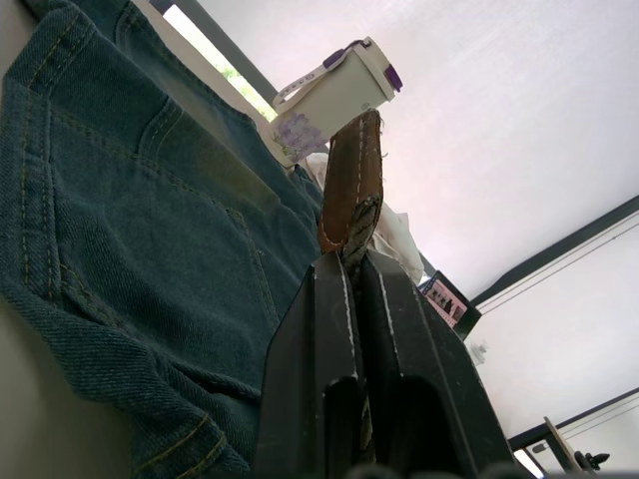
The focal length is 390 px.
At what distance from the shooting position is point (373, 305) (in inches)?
2.88

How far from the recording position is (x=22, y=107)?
0.182m

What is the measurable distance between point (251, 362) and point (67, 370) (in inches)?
3.75

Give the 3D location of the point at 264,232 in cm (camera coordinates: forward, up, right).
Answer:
(32.2, 0.9, -4.4)

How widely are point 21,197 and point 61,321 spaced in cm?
5.8

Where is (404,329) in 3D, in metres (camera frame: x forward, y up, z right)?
(0.066, -0.014, 0.015)

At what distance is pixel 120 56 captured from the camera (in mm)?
231

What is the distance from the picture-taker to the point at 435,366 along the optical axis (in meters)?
0.061

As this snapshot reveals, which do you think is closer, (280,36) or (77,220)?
(77,220)

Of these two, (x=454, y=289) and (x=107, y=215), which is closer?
(x=107, y=215)

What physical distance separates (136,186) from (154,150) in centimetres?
4.4

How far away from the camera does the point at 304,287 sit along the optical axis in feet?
0.251

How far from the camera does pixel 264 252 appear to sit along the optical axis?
30.0 cm

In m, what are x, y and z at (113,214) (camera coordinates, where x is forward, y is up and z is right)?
(0.186, 0.014, -0.097)

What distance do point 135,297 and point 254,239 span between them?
0.141m

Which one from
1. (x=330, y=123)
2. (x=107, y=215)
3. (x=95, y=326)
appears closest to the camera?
(x=95, y=326)

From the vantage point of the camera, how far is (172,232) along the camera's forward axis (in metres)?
0.220

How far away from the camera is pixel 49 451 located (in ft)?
0.363

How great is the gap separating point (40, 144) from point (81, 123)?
0.039 meters

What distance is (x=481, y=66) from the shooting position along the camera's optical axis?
869 millimetres

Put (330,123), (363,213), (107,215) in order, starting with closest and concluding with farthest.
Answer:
1. (363,213)
2. (107,215)
3. (330,123)

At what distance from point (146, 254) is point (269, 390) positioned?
0.147 metres

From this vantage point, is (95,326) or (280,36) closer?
(95,326)
